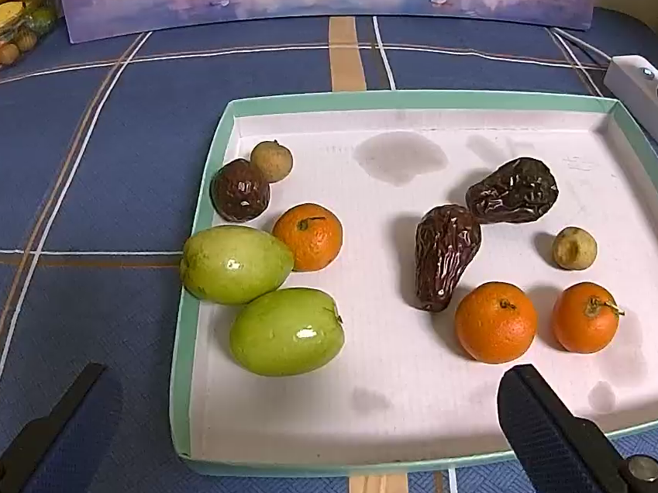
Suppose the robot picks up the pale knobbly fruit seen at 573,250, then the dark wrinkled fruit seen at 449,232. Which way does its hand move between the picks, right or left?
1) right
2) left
2
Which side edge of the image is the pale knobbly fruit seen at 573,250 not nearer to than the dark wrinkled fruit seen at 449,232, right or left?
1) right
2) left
2
